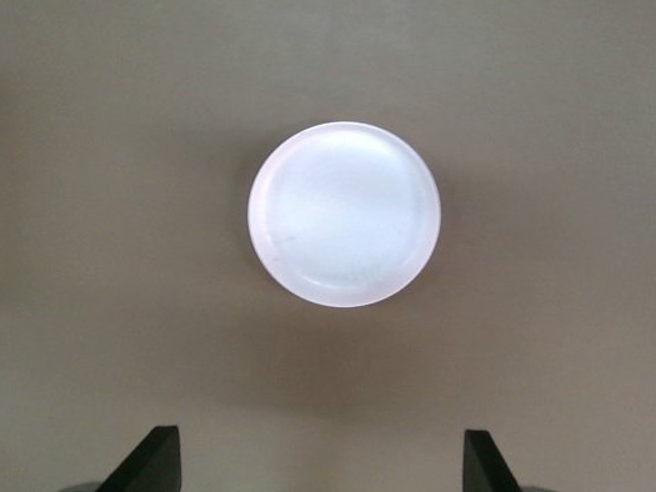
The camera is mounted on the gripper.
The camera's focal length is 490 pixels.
### How far does the spot at (344, 214) lie from the point of view of this shot?
48.6 cm

### Tell me the distance from the viewpoint to the spot at pixel (261, 41).
44.2 cm

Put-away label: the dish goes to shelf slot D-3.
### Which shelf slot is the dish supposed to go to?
Slot D-3

### Which of the spot at pixel (149, 55) and the spot at pixel (180, 287) is at the greater distance from the camera?
the spot at pixel (180, 287)

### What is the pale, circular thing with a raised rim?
It looks like a small white plate.

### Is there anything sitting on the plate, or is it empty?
It's empty

### camera to the spot at pixel (641, 0) longer than camera to the spot at pixel (540, 356)? Return a boolean.
false

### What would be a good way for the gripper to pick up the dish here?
Pinch it by the rim

